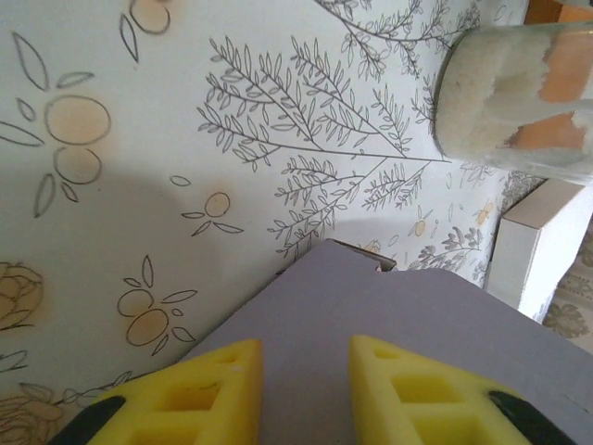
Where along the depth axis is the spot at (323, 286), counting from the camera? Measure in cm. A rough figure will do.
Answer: The depth is 13 centimeters.
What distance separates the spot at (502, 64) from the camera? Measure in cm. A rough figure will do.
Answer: Maybe 15 centimeters.
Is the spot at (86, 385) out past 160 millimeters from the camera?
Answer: no
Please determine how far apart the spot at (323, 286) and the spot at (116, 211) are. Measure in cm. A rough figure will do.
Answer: Around 7 centimeters.
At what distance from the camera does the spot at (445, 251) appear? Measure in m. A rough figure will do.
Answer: It's 0.24 meters away.
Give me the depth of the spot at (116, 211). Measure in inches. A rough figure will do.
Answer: That's 4 inches.
